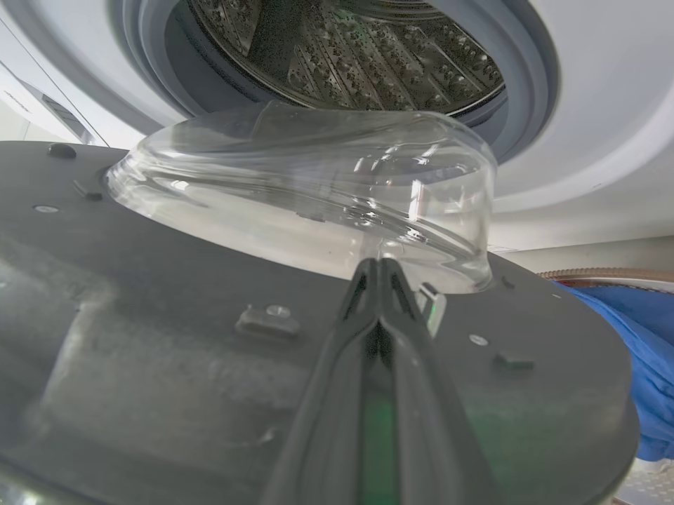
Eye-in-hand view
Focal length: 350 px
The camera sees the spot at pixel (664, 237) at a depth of 0.409 m.
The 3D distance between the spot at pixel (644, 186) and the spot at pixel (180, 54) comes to 0.417 m.
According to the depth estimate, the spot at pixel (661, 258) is 0.405 m from the camera.
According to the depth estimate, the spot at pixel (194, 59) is 0.325 m from the camera.
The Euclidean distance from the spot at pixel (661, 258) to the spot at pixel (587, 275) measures 0.130 m.
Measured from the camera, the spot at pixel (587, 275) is 0.384 m away.
